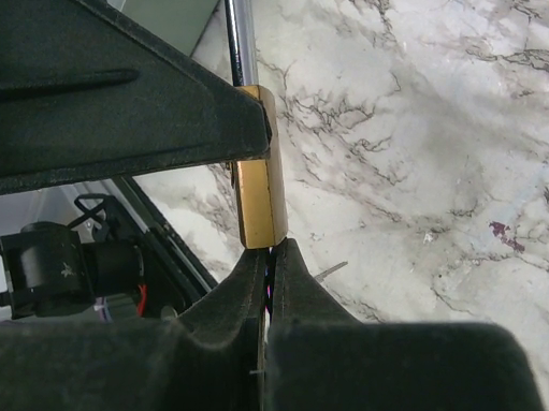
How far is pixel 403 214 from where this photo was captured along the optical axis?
304mm

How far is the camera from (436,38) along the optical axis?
0.283 meters

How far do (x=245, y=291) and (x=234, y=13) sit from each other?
0.254ft

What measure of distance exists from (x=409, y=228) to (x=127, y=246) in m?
0.329

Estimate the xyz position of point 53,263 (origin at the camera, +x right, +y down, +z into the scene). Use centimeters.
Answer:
(-21.0, 5.5, 40.9)

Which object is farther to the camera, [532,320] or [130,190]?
[130,190]

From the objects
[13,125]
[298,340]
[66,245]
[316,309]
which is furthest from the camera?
[66,245]

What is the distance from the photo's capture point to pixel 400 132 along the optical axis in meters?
0.303

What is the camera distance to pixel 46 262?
1.331 feet

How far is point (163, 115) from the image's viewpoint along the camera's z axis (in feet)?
0.346

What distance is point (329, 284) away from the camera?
347 mm

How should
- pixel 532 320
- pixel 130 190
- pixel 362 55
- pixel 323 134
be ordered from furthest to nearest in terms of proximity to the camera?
pixel 130 190 > pixel 323 134 > pixel 362 55 > pixel 532 320

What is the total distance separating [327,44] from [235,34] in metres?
0.243

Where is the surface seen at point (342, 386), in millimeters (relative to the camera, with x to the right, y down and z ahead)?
(5, 13, 30)

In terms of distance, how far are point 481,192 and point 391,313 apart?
0.110 m

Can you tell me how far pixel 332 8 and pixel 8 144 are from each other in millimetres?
296

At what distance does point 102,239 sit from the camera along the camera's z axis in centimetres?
55.0

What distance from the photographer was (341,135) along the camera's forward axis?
33.4 cm

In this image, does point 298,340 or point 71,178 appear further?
point 71,178

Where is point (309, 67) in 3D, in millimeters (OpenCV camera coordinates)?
(30, -117, 352)

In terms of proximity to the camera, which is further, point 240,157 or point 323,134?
point 323,134

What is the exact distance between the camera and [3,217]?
689 mm
